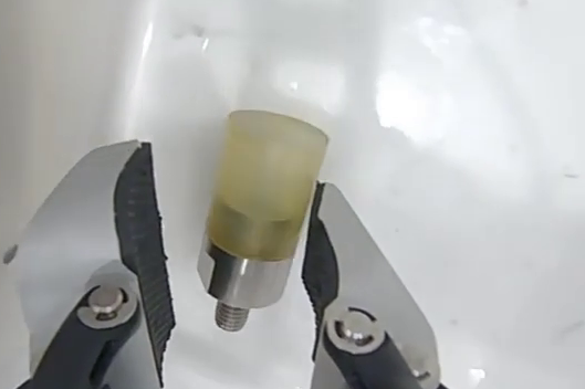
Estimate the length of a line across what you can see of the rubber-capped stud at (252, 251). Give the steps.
Actual size ≈ 5.9 cm
Endpoints: (236, 330), (280, 115)
Size in the image = √((280 - 236)² + (330 - 115)²) = 219 px
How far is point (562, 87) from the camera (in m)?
0.121
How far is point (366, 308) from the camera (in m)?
0.093
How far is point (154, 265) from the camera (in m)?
0.103
